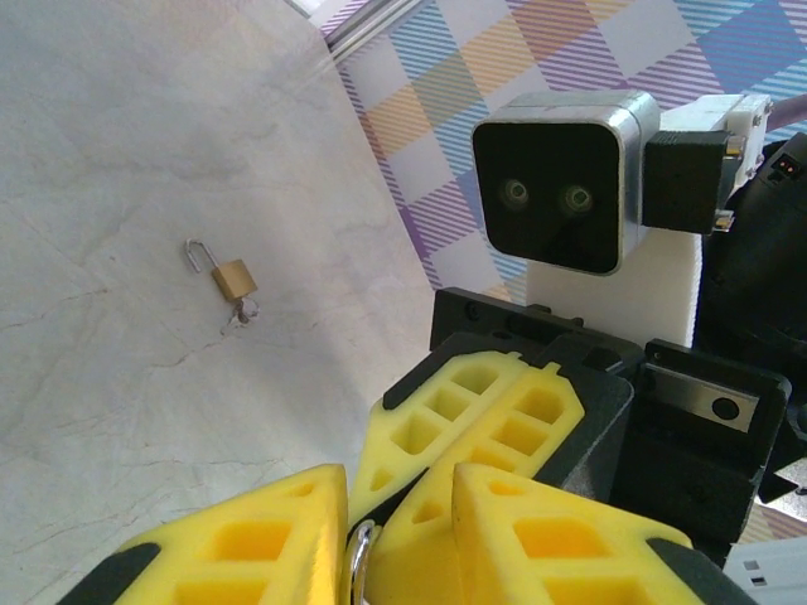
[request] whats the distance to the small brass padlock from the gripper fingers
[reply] 10.5 in
